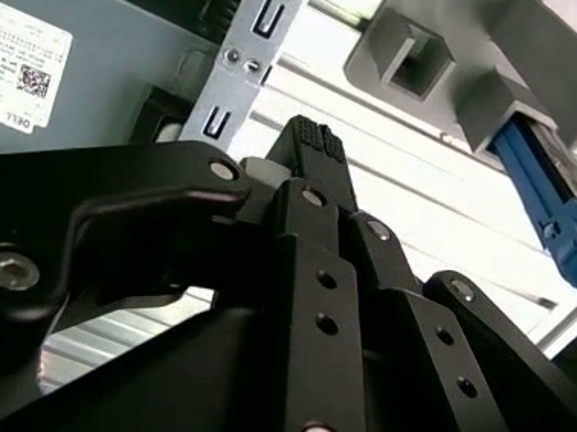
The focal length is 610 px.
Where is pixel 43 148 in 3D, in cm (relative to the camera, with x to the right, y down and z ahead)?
(-9.1, -2.5, 22.0)

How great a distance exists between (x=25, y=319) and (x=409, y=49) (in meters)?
0.31

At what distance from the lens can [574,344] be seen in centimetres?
161.7

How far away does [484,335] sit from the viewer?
0.364 ft

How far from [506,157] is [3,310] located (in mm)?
302

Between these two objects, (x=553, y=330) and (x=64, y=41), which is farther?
(x=553, y=330)

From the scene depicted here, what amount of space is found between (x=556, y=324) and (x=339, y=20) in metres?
0.30

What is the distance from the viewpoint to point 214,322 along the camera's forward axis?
8.7 cm

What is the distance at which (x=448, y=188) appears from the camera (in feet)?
1.35

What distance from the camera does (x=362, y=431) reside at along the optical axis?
0.07 m

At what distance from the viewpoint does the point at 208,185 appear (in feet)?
0.36

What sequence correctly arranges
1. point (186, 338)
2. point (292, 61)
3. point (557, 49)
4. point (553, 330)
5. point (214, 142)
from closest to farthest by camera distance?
point (186, 338) < point (214, 142) < point (557, 49) < point (292, 61) < point (553, 330)

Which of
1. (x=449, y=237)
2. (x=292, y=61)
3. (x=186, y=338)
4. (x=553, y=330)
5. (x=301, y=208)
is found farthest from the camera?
(x=553, y=330)

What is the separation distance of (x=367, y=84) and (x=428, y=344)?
29.0 cm

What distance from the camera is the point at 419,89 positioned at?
32.7 centimetres

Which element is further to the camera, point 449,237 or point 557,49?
point 449,237

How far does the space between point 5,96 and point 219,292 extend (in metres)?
0.14

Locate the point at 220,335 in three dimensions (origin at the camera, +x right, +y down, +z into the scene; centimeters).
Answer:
(-1.0, 1.7, 8.5)

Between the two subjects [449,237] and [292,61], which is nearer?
[292,61]

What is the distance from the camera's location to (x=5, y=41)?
19.3cm

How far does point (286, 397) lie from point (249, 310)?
2.5cm

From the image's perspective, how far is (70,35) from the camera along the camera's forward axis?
0.630ft

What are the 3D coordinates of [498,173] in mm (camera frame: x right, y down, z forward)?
(140, -29, 405)
